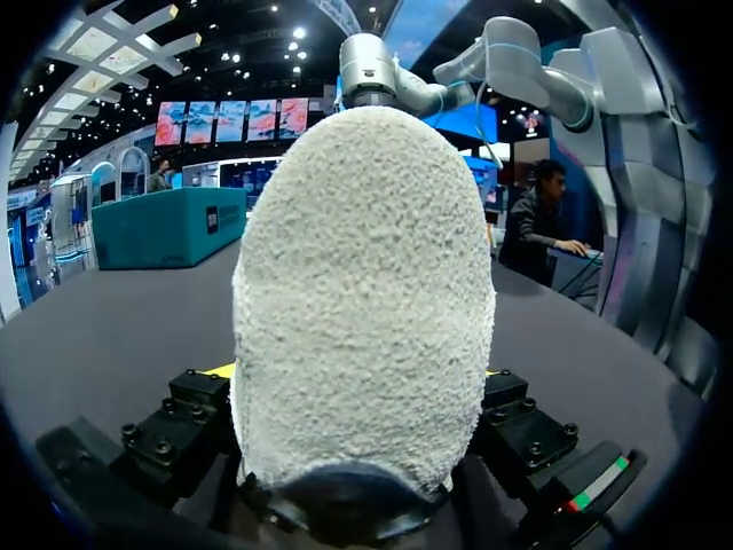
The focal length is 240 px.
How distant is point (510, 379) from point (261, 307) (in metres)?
0.083

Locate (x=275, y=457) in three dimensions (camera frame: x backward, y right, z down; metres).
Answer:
(-0.043, -0.020, 0.044)

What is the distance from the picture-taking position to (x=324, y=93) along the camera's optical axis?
412.7 cm

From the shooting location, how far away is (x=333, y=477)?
39 mm

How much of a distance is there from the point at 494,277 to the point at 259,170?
5.383 m

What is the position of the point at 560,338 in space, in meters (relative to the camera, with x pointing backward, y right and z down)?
(-0.181, 0.211, 0.067)

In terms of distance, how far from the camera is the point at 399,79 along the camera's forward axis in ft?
1.142

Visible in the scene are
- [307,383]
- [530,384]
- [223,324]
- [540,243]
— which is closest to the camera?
[307,383]

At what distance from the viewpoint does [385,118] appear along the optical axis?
0.051 meters

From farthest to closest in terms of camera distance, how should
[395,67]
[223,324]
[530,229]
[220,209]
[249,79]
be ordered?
[249,79], [530,229], [220,209], [395,67], [223,324]

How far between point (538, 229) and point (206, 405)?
164.8cm

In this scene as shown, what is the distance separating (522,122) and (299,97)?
4503mm

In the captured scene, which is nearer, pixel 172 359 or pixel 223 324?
pixel 172 359

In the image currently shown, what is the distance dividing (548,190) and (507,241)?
448 millimetres

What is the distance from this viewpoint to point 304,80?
388.7 centimetres

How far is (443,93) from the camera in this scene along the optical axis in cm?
50.8

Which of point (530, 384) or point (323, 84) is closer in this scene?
point (530, 384)

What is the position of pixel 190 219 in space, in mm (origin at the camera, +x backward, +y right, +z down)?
(-336, -288, -94)

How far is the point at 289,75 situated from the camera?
3.737 metres

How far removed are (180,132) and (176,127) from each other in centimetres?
16.6

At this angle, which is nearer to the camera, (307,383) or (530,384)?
(307,383)

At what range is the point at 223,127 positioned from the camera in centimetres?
390.1

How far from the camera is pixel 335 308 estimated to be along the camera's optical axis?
1.87 inches
